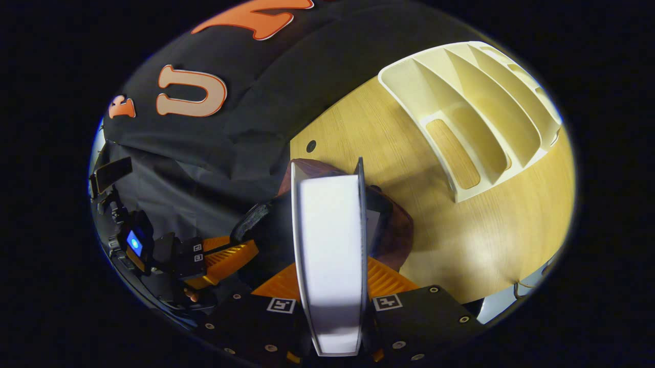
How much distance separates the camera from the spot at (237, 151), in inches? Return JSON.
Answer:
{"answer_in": 26.3}
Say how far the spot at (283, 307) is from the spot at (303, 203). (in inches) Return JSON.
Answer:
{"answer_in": 2.5}
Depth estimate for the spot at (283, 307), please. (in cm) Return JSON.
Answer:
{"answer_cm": 5.9}
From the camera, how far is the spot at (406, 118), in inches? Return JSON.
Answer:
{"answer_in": 13.8}
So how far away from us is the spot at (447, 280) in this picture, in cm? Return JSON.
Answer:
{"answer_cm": 20.7}
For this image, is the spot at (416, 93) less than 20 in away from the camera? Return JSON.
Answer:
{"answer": true}
